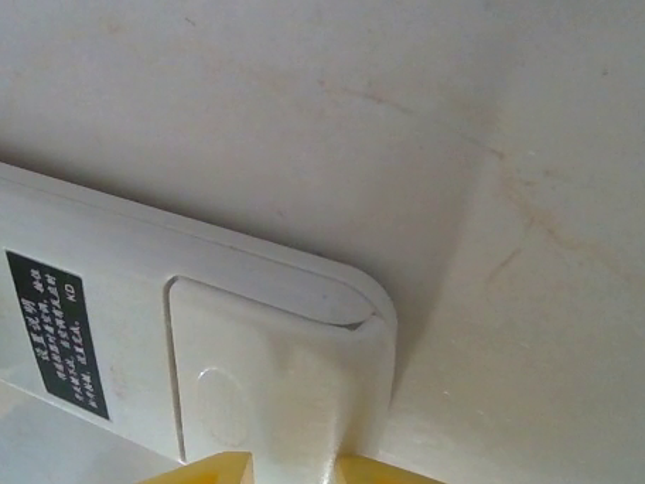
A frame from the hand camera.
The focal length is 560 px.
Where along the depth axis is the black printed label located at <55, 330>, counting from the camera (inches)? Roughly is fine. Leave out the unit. 4
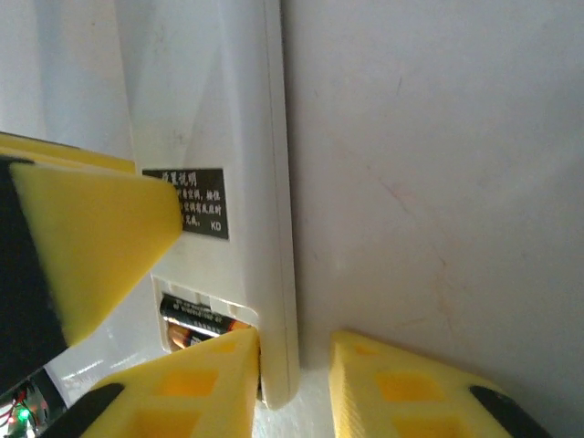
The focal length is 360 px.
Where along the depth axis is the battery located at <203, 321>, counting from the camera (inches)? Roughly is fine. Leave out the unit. 4
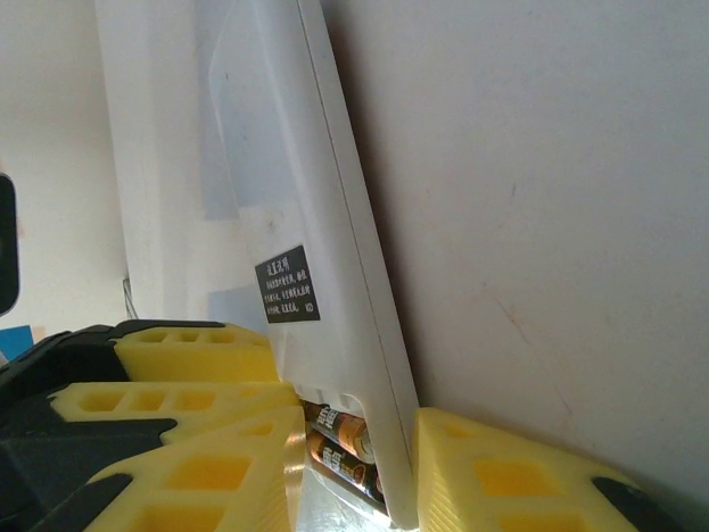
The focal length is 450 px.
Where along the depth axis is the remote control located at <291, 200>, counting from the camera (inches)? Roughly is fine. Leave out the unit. 4
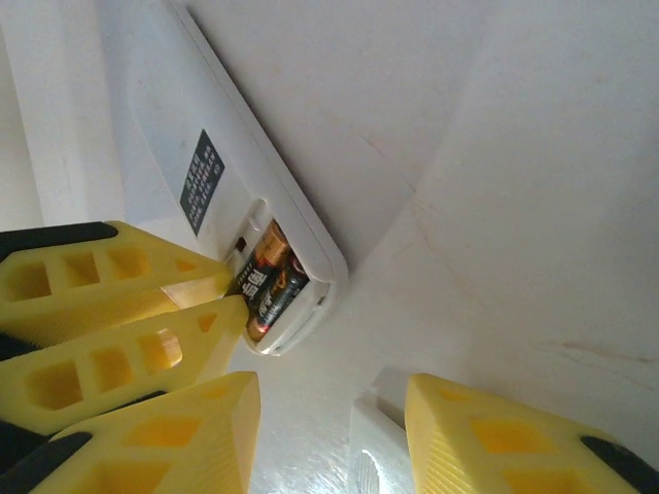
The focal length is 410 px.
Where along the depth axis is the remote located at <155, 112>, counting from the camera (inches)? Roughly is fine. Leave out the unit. 6
